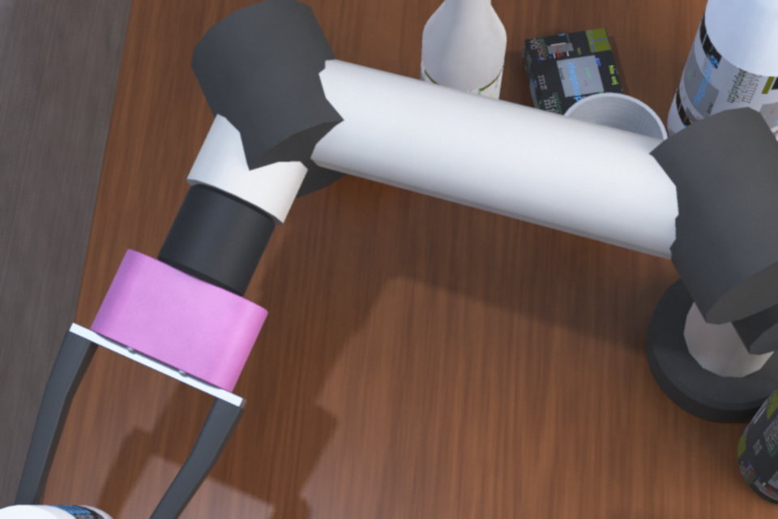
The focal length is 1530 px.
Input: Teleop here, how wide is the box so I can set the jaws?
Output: 0.07 m.
